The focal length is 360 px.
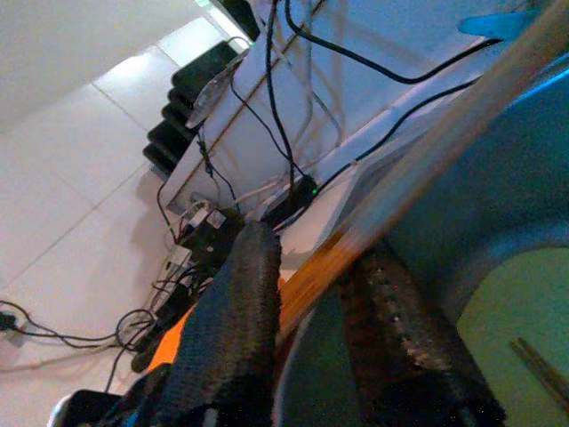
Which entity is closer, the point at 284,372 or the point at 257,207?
the point at 284,372

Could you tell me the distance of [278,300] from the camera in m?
0.071

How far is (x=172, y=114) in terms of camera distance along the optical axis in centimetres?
80.4

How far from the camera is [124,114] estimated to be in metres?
1.023

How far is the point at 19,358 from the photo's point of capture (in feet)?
2.354

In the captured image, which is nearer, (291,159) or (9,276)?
(291,159)

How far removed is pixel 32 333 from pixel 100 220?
286mm

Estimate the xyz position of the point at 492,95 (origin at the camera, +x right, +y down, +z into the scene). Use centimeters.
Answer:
(4.3, -2.4, 7.5)

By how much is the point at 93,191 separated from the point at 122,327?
1.152ft

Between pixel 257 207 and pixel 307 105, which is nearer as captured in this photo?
pixel 307 105

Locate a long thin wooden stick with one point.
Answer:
(462, 124)

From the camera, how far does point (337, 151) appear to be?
0.584 metres

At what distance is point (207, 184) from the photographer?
842mm

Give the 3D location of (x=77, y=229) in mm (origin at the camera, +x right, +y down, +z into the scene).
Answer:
(-512, 54, 863)

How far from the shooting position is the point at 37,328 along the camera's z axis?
2.453 ft

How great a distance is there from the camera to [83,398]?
0.215m

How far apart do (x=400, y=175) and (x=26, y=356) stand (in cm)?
91.1

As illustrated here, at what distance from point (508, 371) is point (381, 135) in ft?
1.066
